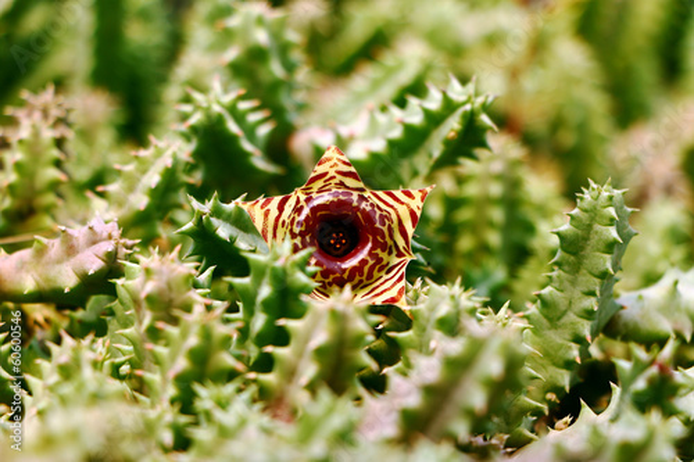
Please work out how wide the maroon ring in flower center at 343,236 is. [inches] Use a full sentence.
Edge to edge, the maroon ring in flower center at 343,236 spans 0.9 in.

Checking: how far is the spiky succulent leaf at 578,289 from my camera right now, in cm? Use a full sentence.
From where the picture was taken, the spiky succulent leaf at 578,289 is about 24.7 cm away.

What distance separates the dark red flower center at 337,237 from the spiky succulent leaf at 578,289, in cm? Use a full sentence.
Going straight from the dark red flower center at 337,237 to the spiky succulent leaf at 578,289 covers 5.8 cm.

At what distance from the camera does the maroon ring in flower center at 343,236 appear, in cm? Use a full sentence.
The depth of the maroon ring in flower center at 343,236 is 24.1 cm.

